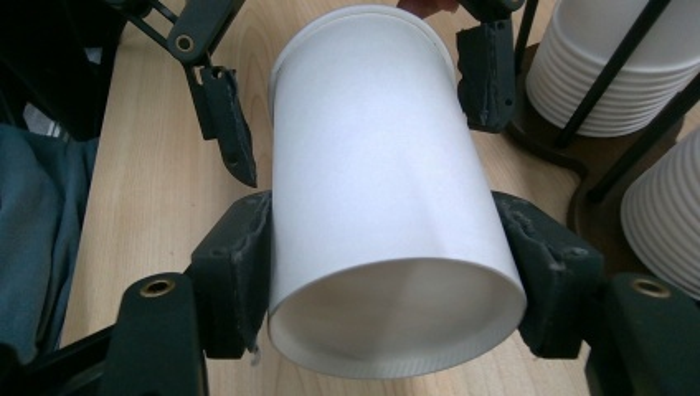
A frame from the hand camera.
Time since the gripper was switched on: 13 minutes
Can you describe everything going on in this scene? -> Black gripper fingers surround a white cup lying on its side above a light wooden surface, with its open end toward the camera. On the right, stacks of white cups stand in a dark rack. Some blue-green fabric is visible on the left.
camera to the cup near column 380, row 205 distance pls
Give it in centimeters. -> 6.9 centimeters or so.
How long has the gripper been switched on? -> It has been switched on for 13 minutes.
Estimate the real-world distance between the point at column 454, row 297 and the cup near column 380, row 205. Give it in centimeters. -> Around 2.6 centimeters, point to point.
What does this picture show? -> It shows a white cup between black gripper fingers over a light wood surface, with stacked white cups in a holder nearby.
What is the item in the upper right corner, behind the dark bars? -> A stack of white cups
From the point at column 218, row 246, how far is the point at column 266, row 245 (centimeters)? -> approx 1.3 centimeters
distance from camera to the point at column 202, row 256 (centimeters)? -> Maybe 6.7 centimeters.
